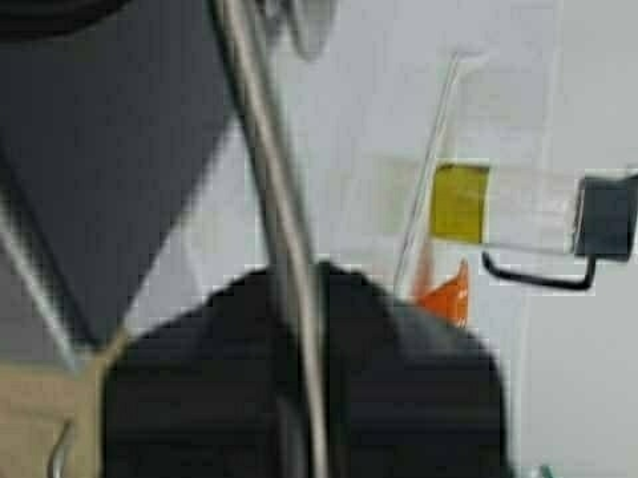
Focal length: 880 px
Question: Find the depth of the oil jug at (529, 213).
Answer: 35 inches

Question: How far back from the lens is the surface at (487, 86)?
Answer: 33 inches

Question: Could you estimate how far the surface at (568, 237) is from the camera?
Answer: 34 inches

